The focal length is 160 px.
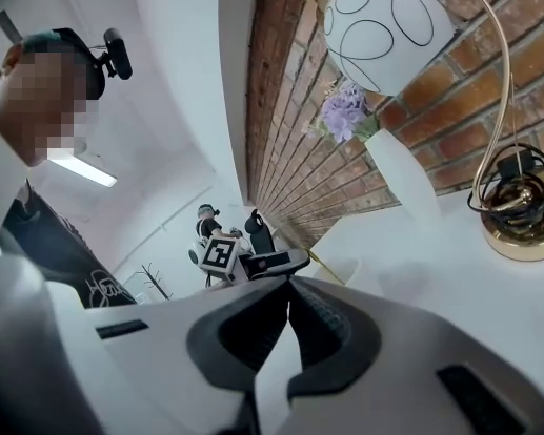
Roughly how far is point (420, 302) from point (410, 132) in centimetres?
31.4

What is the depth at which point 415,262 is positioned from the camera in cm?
21.8

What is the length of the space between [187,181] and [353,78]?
11.056 ft

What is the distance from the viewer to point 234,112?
621mm

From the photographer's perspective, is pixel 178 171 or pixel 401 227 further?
pixel 178 171

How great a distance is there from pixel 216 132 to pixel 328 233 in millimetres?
936

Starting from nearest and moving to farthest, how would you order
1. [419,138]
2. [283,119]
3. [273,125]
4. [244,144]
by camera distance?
[419,138]
[283,119]
[273,125]
[244,144]

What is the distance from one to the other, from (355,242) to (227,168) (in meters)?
1.404

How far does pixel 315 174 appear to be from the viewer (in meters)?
0.646

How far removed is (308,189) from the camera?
2.584 ft

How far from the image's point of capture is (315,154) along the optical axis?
55.1 centimetres

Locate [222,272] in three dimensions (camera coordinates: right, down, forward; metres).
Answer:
(-0.081, 0.091, 0.253)

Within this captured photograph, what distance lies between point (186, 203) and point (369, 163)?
318.5 centimetres

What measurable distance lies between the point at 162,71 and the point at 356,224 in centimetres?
223.0

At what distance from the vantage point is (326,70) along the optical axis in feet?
0.896

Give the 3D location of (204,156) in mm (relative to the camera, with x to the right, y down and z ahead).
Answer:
(-1321, -1160, 2832)

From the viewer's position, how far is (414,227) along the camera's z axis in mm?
276

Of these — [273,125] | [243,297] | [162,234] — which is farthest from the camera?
[162,234]

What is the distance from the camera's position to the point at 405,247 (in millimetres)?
263

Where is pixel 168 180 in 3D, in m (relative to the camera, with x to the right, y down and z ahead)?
(-2.083, -0.702, 2.873)

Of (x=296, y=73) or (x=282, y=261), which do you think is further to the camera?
(x=296, y=73)

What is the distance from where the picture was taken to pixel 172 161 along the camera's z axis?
2.893m

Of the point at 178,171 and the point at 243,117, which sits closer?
the point at 243,117
